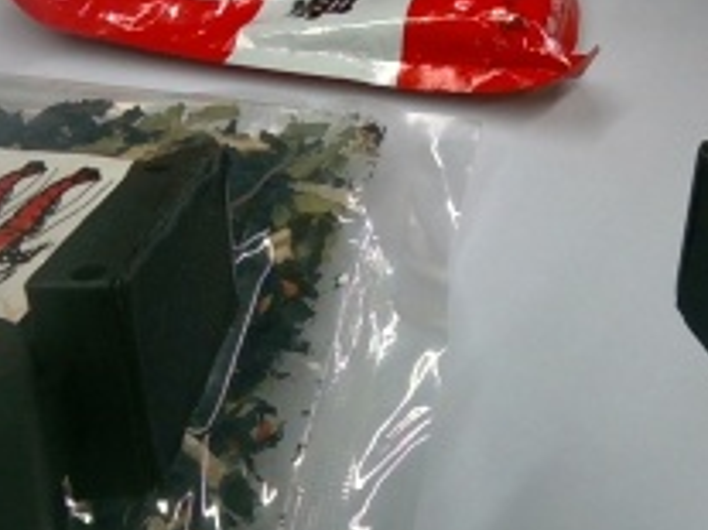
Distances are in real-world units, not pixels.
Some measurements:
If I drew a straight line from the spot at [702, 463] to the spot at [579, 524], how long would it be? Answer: ~3.3 cm
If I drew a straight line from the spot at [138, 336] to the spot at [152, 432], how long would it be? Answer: ~1.1 cm
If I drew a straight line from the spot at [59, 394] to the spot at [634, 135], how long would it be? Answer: ~20.0 cm
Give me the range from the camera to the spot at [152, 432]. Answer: ~8.2 cm
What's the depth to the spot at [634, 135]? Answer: ~23.0 cm
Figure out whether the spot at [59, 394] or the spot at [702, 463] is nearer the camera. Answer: the spot at [59, 394]
